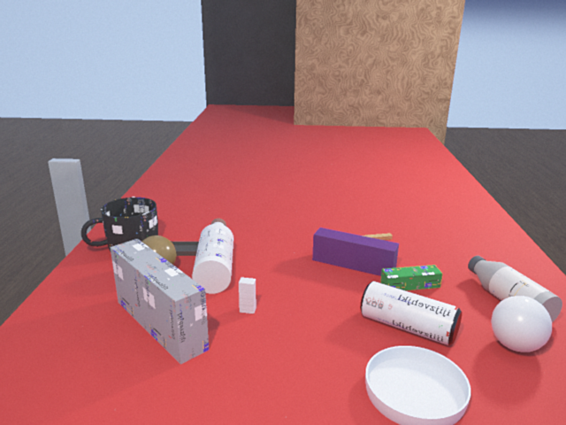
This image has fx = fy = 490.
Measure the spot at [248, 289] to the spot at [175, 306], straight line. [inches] 5.8
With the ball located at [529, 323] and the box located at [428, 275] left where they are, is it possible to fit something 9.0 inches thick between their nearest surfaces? no
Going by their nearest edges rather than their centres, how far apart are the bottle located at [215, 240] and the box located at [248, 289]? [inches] 1.7
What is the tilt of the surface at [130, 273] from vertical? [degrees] 0
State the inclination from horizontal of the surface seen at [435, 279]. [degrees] 90
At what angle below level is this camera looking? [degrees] 24
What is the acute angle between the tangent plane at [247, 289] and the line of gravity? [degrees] 0
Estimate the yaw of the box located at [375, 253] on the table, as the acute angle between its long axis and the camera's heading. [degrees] 65
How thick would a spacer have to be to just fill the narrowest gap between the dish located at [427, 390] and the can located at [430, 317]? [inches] 1.3
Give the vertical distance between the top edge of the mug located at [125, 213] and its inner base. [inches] 3.0
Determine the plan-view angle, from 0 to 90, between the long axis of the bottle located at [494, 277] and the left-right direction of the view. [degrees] 68
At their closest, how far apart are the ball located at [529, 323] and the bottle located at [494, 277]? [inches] 0.6
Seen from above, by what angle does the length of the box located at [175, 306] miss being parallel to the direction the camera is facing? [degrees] 42
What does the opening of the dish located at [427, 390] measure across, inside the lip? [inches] 4.6
